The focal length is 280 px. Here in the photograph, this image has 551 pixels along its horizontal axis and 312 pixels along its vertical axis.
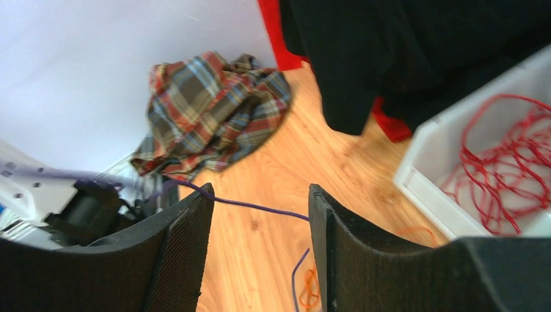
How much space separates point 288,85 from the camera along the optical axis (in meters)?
0.526

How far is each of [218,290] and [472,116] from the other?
330 millimetres

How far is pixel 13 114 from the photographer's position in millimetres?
566

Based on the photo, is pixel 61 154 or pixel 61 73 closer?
pixel 61 73

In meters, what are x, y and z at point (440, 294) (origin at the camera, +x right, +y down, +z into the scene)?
(0.024, 0.020, 0.040)

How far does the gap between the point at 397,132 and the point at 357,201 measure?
106 millimetres

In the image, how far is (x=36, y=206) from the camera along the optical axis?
309 millimetres

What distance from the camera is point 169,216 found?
97 millimetres

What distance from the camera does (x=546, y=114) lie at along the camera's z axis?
268 millimetres

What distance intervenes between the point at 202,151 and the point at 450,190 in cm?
38.8

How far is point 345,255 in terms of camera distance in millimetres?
75

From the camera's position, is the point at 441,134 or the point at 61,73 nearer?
the point at 441,134

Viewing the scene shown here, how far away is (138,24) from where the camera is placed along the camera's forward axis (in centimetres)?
53.8

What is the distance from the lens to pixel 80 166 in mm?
674

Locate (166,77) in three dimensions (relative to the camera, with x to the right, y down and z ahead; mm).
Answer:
(-193, -139, 503)

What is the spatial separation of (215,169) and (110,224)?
0.174 metres

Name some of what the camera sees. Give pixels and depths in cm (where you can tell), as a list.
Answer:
- purple cable [260,207]
- white bin [423,179]: 26.1 cm
